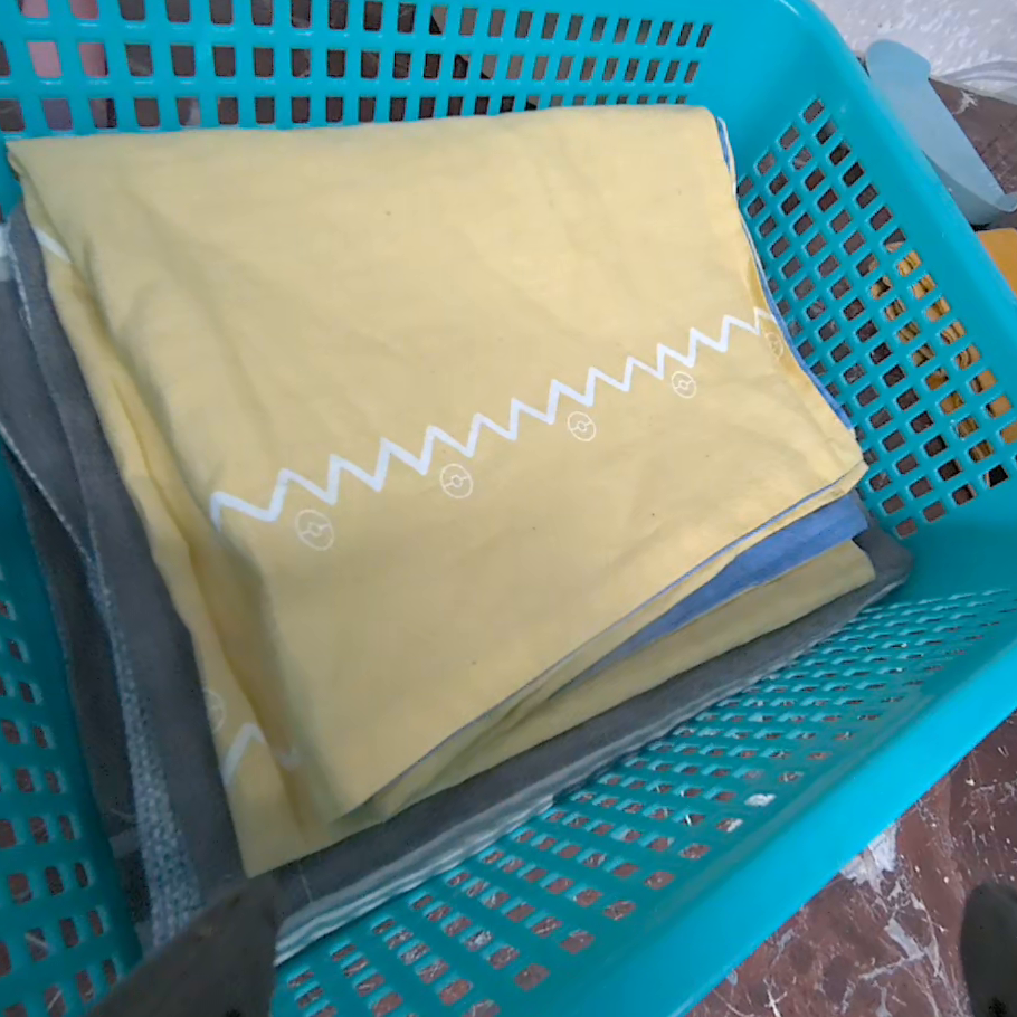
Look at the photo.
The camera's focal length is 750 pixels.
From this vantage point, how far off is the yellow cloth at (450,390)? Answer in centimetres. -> 23.2
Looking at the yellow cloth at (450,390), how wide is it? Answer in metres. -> 0.229
